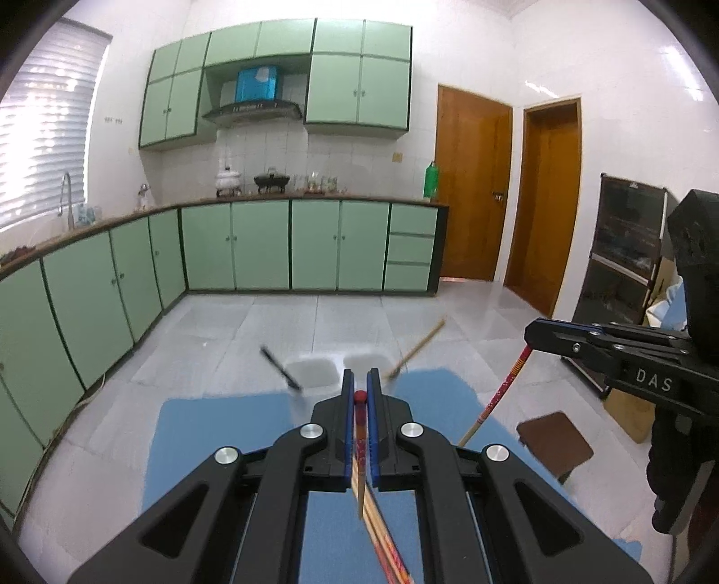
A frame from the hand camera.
(1) Are the camera and the spot at pixel (403, 234) separated by more than 1 m? True or false?
Solution: True
(2) Kindly provide the distance between the spot at pixel (387, 177) and the spot at pixel (228, 303). I need it in metres. Just the number.
Solution: 1.8
(3) Give me the range from the camera to the spot at pixel (122, 316). I need it in metres. Just the number.
Solution: 1.1
